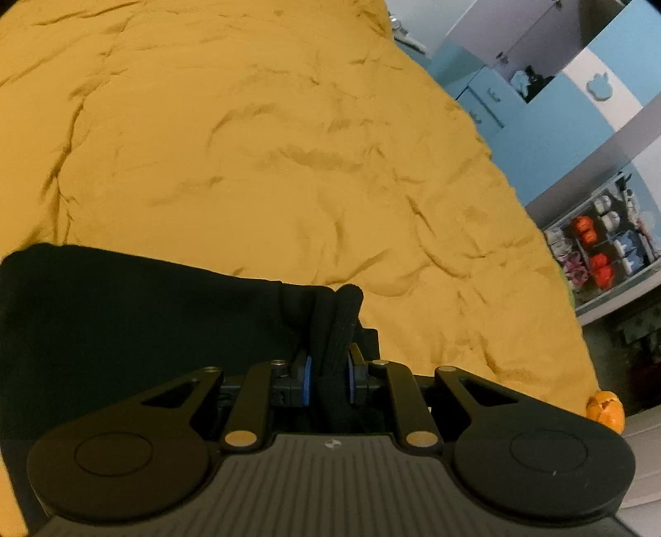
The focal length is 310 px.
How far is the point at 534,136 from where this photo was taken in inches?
47.26

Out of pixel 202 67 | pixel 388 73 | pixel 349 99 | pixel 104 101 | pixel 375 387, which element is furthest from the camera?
pixel 388 73

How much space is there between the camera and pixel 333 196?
0.29 metres

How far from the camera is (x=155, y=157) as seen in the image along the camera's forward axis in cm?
22.7

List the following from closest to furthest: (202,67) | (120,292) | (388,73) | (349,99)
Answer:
(120,292), (202,67), (349,99), (388,73)

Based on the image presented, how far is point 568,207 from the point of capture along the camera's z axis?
140.5 centimetres

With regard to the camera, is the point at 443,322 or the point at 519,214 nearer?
the point at 443,322

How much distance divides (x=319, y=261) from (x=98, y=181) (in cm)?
20.3

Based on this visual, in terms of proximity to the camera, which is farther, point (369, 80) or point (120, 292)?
point (369, 80)

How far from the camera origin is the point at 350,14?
82.2cm

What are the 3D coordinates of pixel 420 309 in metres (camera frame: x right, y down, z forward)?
(0.076, 0.029, 0.262)

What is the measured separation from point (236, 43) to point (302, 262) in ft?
1.40

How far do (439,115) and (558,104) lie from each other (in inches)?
43.89

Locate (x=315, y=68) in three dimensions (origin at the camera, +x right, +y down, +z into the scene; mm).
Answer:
(-30, -344, 428)

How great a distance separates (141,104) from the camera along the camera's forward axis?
0.810 ft

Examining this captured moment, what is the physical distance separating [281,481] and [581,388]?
446mm

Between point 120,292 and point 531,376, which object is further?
point 531,376

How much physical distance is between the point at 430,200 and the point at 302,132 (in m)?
0.17

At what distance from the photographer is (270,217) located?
0.25 m

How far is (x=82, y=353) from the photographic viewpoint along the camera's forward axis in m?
0.12

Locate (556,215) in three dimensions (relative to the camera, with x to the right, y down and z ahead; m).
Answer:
(1.331, -0.364, 1.467)

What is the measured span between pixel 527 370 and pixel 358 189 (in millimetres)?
266

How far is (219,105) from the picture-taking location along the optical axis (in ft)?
0.95
